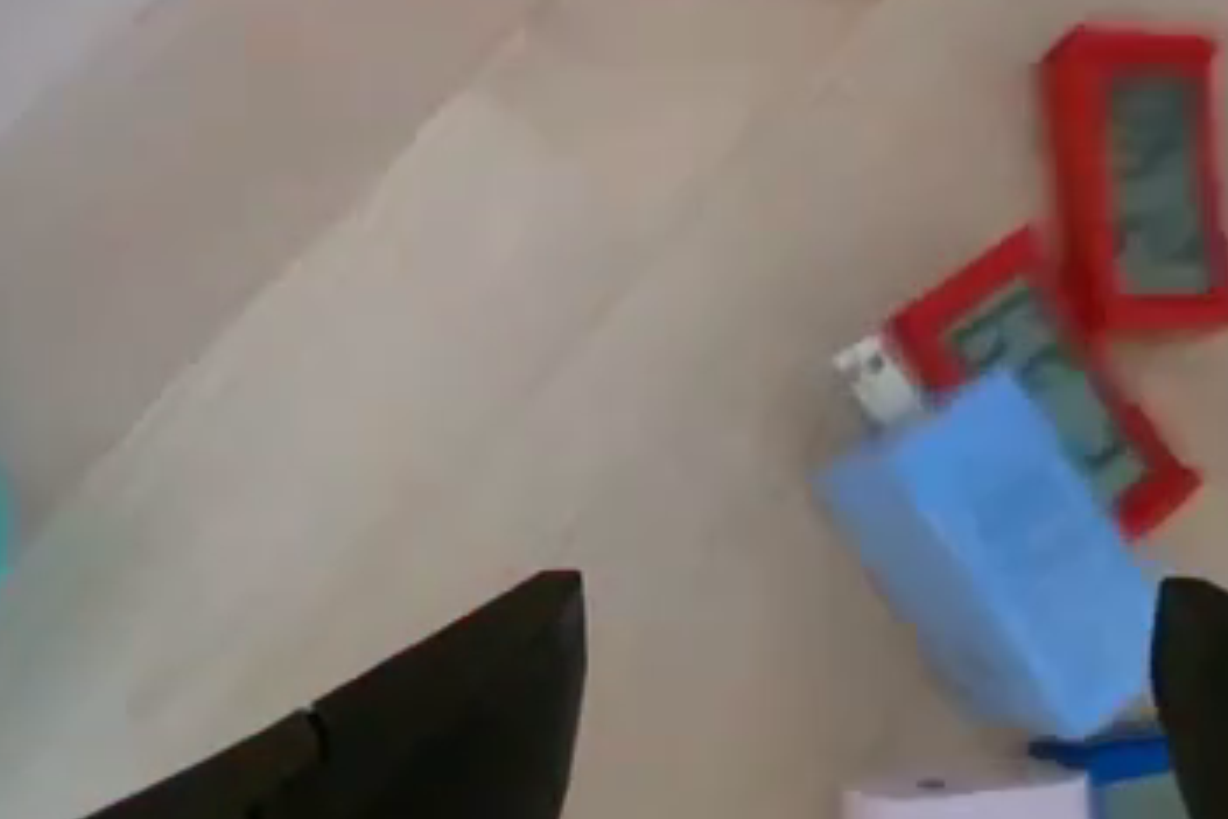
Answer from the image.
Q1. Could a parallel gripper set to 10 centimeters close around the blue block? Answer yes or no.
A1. yes

